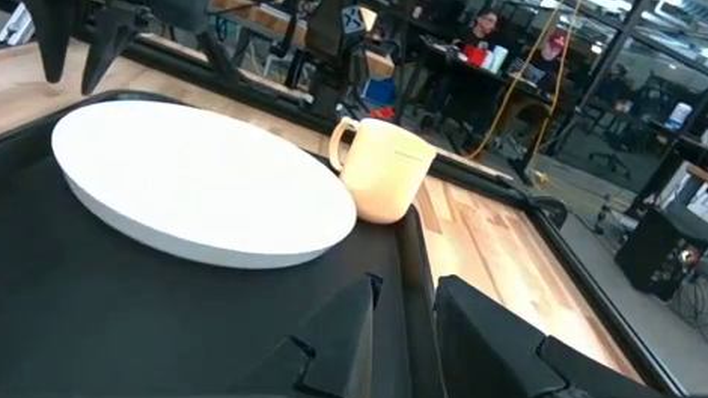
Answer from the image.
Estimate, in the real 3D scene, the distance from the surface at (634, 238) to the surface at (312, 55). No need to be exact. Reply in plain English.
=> The actual distance between the surface at (634, 238) and the surface at (312, 55) is close to 3.5 meters.
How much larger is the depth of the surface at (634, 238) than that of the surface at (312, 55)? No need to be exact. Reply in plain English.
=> Along the optical axis, the surface at (634, 238) is offset behind the surface at (312, 55) by 2.7 meters.
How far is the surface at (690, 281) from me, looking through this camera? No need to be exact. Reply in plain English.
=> In camera coordinates, the surface at (690, 281) has a depth of 3.3 meters.
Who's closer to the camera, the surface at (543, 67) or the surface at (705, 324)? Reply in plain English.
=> Looking at the surface at (543, 67) and the surface at (705, 324), the camera sits closer to the surface at (705, 324).
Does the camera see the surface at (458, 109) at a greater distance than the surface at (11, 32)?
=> Yep.
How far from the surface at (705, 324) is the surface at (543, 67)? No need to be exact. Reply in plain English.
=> The actual distance between the surface at (543, 67) and the surface at (705, 324) is close to 2.3 meters.
